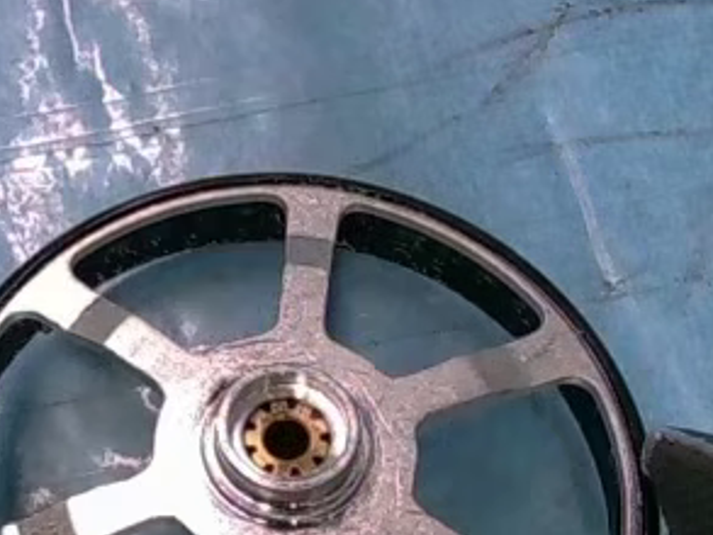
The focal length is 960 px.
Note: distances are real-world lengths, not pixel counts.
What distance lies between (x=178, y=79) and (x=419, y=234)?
0.160ft

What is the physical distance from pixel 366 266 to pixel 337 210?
1.7 cm

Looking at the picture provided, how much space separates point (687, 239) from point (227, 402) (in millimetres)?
77

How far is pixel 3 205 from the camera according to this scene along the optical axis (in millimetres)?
135

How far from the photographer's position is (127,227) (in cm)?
12.2

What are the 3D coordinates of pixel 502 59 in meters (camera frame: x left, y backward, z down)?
(-0.021, -0.153, -0.031)

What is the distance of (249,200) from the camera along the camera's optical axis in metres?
0.125

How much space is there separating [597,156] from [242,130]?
0.172 feet

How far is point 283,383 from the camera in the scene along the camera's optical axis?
0.106m

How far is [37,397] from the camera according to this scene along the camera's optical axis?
126mm

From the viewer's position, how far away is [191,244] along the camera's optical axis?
132 mm

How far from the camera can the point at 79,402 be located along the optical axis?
0.416ft

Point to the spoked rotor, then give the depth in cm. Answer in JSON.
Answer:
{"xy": [285, 519], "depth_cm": 10.3}

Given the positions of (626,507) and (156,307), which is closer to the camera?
(626,507)

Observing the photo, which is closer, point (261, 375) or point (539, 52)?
point (261, 375)

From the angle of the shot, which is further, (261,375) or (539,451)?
(539,451)

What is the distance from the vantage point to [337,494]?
0.103 m

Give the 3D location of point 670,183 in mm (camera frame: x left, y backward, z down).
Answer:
(-45, -150, -12)
